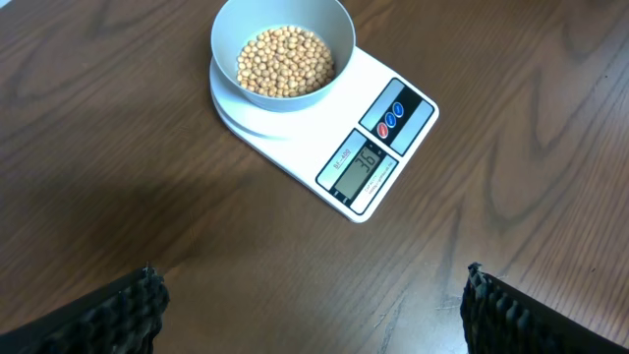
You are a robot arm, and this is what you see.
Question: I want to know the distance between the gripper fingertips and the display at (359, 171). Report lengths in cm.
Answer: 21.8

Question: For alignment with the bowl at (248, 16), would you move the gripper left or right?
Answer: left

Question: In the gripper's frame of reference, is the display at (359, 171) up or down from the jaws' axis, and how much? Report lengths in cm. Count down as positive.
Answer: 5.7

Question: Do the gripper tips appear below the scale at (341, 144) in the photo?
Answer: yep

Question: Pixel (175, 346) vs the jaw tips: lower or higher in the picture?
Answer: lower

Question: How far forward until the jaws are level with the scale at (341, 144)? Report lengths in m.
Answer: 0.220

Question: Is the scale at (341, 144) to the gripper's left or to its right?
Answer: right

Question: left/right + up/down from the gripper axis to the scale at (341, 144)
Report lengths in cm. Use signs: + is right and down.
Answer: 2.4, 3.4

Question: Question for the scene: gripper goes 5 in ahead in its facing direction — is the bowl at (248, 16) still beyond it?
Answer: yep

